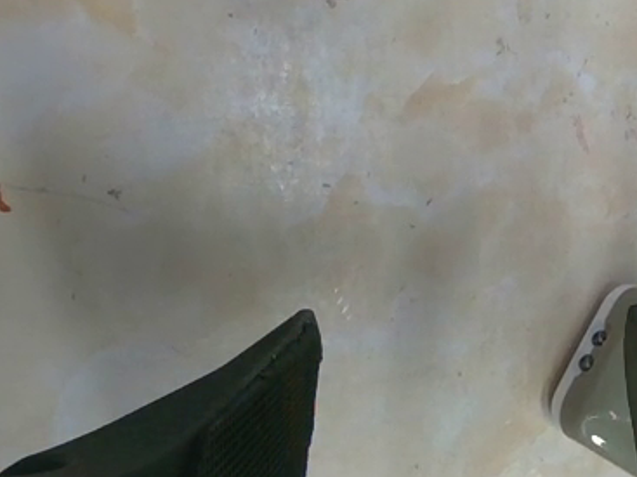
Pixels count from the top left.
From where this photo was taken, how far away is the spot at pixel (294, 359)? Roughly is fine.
0.13 m
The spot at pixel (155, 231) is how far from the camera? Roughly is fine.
0.16 m
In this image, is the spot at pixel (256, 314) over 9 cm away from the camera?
yes
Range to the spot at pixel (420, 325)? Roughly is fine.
0.19 m
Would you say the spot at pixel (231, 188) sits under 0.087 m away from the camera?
no
